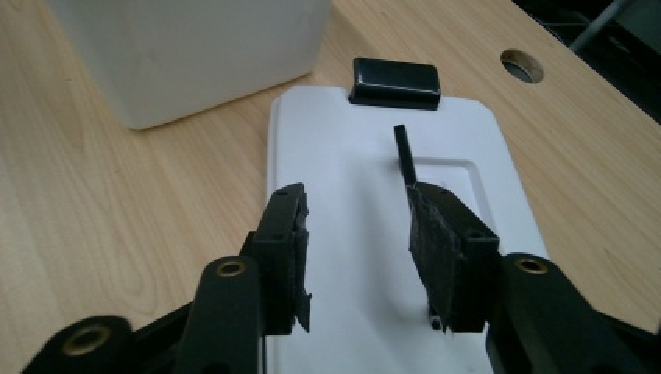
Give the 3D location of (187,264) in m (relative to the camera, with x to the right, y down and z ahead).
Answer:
(-0.084, 0.046, 0.199)

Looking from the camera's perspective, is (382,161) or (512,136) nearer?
(382,161)

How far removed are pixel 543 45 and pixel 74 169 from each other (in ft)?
1.509

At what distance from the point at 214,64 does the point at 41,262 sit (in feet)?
0.494

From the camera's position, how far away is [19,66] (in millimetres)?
238

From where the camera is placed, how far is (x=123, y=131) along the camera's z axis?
9.08 inches

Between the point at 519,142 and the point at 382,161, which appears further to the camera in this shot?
the point at 519,142

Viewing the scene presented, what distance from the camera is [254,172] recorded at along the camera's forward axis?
0.236 metres

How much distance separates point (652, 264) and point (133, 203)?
38.5 cm

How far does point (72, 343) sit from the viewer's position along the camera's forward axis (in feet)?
0.177

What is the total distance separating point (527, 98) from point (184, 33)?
311 mm

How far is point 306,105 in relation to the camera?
23.7cm

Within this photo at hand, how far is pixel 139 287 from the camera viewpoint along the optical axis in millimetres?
188

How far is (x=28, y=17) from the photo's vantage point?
0.849ft

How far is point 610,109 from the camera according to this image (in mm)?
349

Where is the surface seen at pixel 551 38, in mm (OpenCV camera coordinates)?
(256, -172, 390)

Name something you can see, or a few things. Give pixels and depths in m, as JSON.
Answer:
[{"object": "black handle bar", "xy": [404, 153], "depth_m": 0.208}]

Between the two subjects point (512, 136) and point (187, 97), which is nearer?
point (187, 97)
